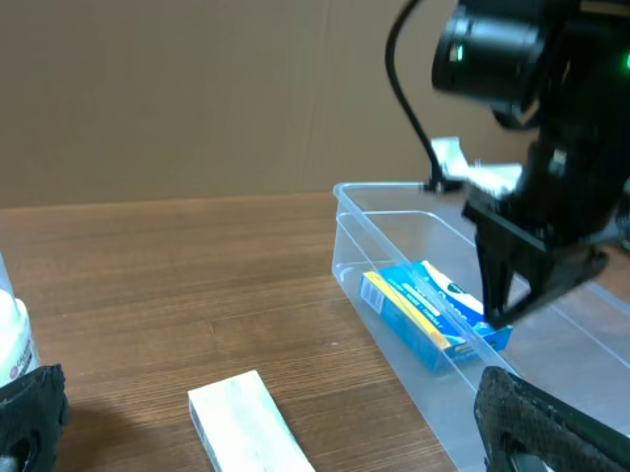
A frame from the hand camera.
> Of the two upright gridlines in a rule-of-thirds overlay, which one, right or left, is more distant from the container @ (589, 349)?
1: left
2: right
1: left
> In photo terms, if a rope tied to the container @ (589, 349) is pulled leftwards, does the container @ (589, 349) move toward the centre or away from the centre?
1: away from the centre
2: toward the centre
2: toward the centre
